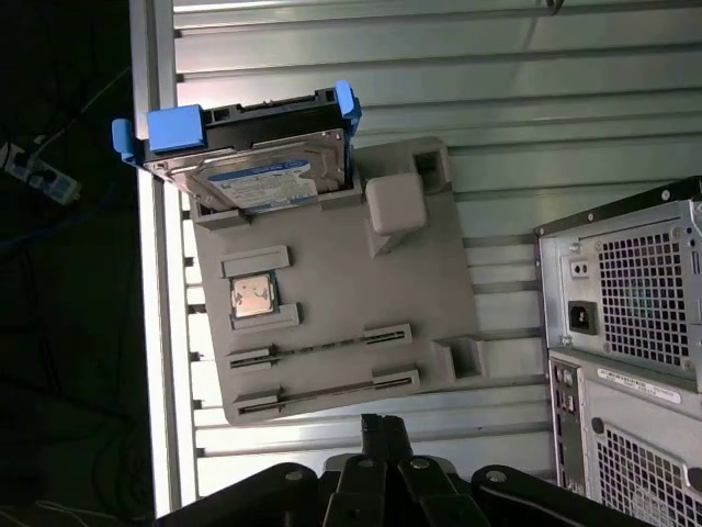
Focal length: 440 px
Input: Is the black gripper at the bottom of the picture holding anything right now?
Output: No, nothing
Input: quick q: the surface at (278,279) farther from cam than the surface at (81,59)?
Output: No.
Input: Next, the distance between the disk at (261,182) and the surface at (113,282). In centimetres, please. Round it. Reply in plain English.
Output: That's roughly 107 centimeters.
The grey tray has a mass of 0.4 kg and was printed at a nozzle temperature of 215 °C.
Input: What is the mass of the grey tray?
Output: 0.4 kg
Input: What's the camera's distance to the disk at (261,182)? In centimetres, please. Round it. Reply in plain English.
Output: It's about 27 centimeters away.
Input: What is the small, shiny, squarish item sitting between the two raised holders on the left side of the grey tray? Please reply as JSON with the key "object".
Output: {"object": "computer processor (CPU)"}
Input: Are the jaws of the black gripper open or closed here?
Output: Closed
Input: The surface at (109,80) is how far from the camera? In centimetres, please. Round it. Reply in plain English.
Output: It's about 120 centimeters away.
